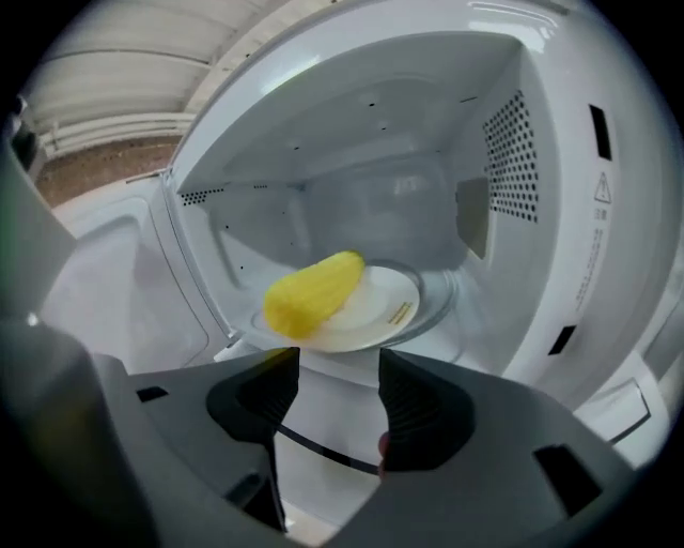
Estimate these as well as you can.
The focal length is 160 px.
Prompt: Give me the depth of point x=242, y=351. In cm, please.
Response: 19.6 cm

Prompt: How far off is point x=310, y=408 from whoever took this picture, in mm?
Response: 125 mm

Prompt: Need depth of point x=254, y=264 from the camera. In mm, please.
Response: 247 mm

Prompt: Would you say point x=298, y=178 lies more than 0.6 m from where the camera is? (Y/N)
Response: N

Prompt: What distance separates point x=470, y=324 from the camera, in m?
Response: 0.118 m

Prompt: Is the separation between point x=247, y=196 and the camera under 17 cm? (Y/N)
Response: N

